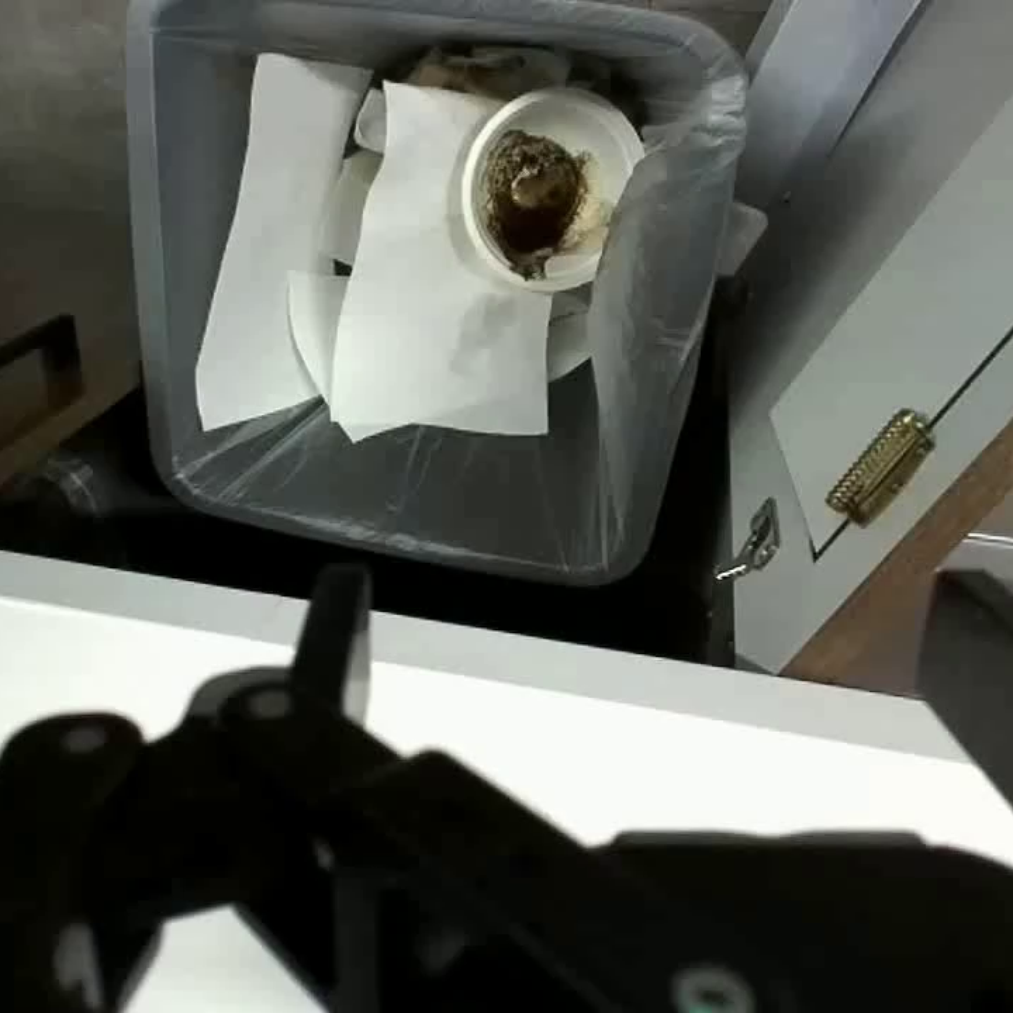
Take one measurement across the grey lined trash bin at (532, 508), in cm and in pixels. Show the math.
True size: about 39.8 cm
Edge pixels: (138, 292), (709, 292)
Size in pixels = 709 - 138 = 571 px
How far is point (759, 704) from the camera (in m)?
0.431
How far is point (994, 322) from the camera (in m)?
0.425
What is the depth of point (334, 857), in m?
0.097
